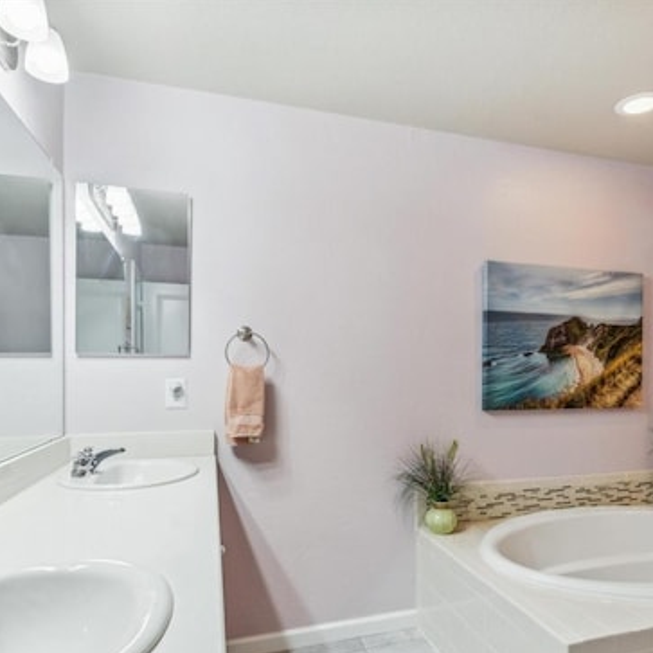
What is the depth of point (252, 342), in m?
2.08
